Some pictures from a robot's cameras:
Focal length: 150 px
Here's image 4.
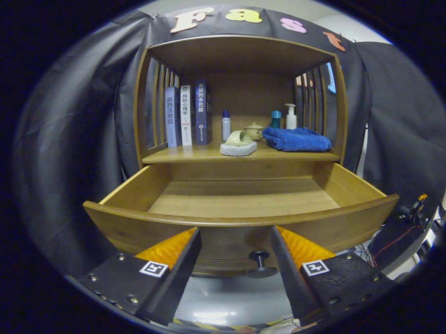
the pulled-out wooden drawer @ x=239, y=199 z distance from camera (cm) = 38.3
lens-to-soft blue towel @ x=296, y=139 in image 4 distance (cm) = 36.3
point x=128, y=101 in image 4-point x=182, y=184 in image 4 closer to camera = point x=182, y=184 in image 4
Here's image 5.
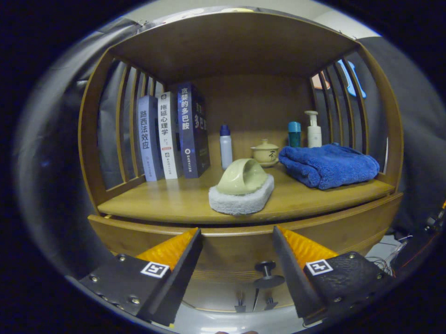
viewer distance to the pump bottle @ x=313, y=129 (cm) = 38.2
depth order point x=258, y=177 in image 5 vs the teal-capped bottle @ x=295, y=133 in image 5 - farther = teal-capped bottle @ x=295, y=133 in image 5
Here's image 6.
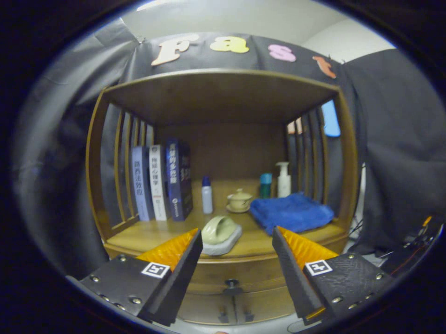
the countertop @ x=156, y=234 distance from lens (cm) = 30.0
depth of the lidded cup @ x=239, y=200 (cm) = 45.7
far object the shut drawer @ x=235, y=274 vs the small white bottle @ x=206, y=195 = small white bottle
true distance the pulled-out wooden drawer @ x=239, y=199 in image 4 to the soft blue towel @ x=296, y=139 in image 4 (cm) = 23.8
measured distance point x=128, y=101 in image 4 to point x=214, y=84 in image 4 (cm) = 43.5
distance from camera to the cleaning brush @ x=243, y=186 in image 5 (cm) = 16.6
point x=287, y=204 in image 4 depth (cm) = 34.4
